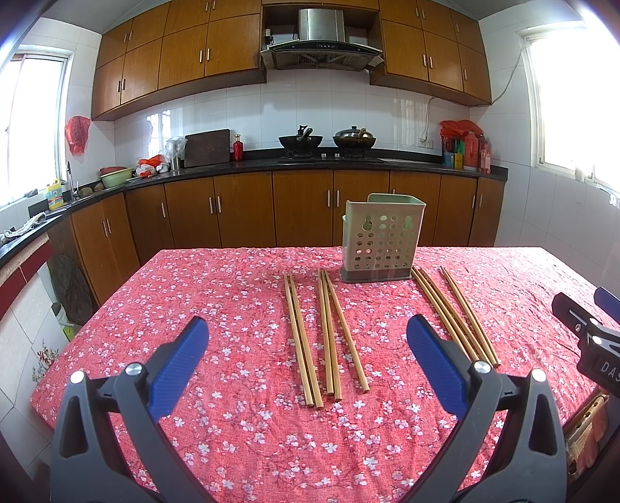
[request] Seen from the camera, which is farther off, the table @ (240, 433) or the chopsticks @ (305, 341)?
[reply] The chopsticks
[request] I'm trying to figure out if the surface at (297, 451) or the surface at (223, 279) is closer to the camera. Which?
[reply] The surface at (297, 451)
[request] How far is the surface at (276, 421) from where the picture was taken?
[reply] 18 cm
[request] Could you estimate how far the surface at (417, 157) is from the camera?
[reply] 194 cm
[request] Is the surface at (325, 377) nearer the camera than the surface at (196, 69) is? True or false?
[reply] True
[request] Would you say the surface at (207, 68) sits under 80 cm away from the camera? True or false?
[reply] False
